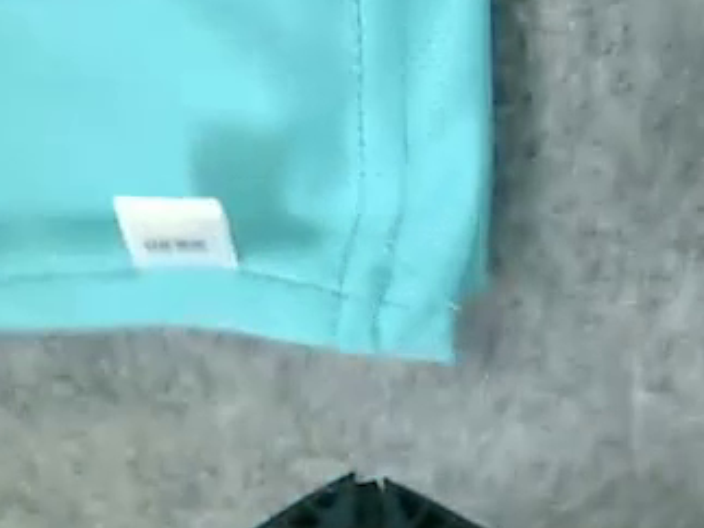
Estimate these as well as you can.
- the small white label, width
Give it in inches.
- 0.4 inches
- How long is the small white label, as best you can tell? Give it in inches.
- 0.7 inches
